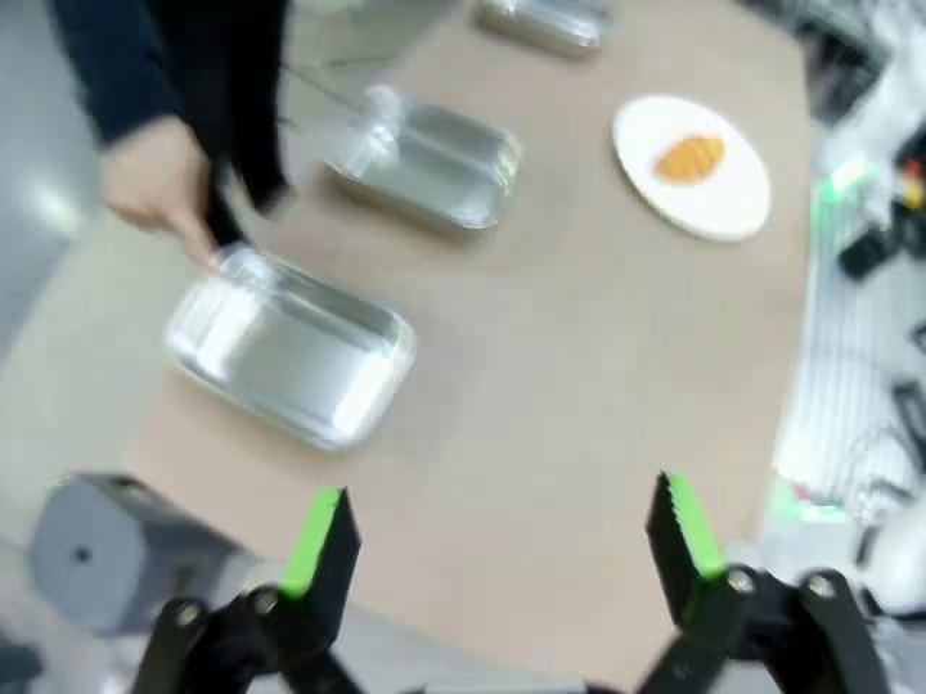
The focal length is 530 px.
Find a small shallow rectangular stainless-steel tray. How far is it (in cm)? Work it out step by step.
Position in the image: (313, 357)
Endpoints: (254, 410), (323, 282)
Apparent size = sqrt((323 - 254)**2 + (410 - 282)**2) = 145 px
True size ~ 12.6 cm
Depth = focal length * true size / apparent size = 530 * 12.6 / 145 = 46.1 cm
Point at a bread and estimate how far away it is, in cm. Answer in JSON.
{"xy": [692, 158], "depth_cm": 56.1}
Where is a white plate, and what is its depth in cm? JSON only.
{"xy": [721, 208], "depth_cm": 57.5}
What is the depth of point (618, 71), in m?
0.66
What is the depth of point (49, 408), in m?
1.25
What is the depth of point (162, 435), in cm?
42.1
